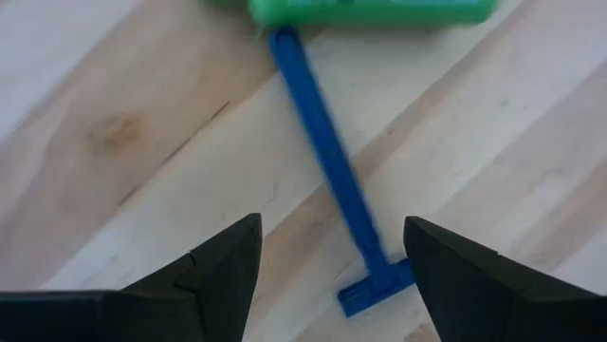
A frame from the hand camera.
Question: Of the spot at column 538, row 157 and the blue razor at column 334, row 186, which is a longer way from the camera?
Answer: spot at column 538, row 157

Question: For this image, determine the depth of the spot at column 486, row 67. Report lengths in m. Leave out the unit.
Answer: 0.129

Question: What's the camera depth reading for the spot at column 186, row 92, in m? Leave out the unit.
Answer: 0.107

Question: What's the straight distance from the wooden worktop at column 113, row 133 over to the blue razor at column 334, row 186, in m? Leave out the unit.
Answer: 0.082

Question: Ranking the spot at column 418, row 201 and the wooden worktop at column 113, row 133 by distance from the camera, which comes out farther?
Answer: spot at column 418, row 201

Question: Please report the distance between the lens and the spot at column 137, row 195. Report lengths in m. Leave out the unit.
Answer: 0.112

